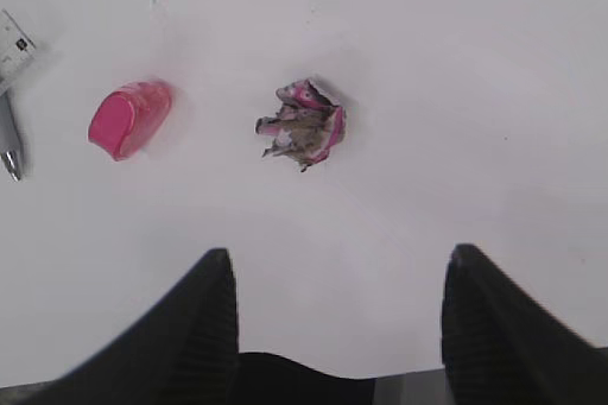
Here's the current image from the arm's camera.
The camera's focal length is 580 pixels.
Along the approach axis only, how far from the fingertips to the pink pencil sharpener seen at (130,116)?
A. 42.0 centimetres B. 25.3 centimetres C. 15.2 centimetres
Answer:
C.
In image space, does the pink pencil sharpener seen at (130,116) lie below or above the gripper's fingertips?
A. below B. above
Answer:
B.
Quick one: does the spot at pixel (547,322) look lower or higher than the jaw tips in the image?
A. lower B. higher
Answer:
A.
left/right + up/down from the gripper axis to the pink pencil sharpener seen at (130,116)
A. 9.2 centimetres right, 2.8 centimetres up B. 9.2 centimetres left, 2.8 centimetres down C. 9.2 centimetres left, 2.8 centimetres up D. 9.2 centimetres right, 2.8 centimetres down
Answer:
B.
